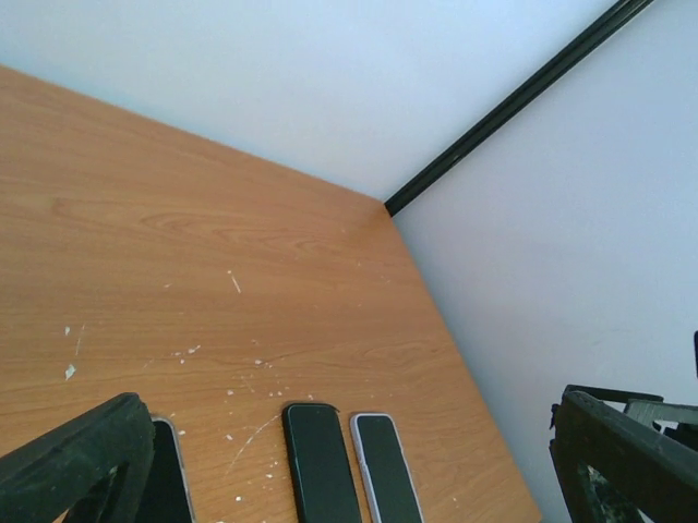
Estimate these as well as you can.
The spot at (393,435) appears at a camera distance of 559 mm.
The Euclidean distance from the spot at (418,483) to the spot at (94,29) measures 689 mm.
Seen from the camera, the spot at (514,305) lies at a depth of 830 mm.
